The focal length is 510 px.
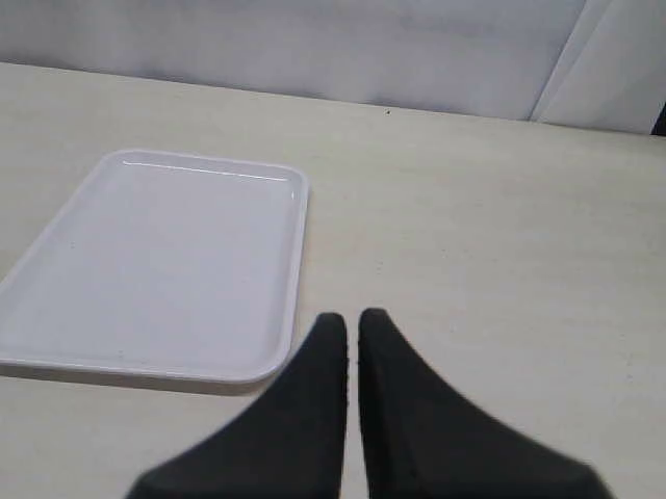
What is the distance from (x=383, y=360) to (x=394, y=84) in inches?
23.98

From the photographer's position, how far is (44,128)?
53.2cm

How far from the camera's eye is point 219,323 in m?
0.35

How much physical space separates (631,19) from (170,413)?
62.3 centimetres

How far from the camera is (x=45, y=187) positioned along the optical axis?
0.45 metres

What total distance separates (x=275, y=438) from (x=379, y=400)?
20 mm

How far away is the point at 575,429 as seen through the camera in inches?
12.29

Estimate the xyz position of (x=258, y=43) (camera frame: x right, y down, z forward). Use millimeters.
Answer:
(-90, -228, 635)

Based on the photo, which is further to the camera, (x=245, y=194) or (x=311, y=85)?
(x=311, y=85)

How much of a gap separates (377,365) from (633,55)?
667mm

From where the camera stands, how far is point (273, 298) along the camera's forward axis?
37.0 cm

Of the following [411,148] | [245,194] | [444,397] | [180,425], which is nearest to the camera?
[444,397]

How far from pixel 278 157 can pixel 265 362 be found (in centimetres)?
27.4

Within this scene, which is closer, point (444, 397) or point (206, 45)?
point (444, 397)

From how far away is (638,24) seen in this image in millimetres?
588

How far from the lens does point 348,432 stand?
0.971 feet

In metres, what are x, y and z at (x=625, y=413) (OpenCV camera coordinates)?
(0.185, 0.117, 0.326)

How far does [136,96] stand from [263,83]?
157mm

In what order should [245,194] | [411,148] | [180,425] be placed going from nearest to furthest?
1. [180,425]
2. [245,194]
3. [411,148]

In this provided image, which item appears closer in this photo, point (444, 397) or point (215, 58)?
point (444, 397)

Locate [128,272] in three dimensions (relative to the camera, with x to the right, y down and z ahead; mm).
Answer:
(-147, 32, 374)

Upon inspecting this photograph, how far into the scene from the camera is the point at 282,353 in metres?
0.32

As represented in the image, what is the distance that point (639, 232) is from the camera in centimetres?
50.3
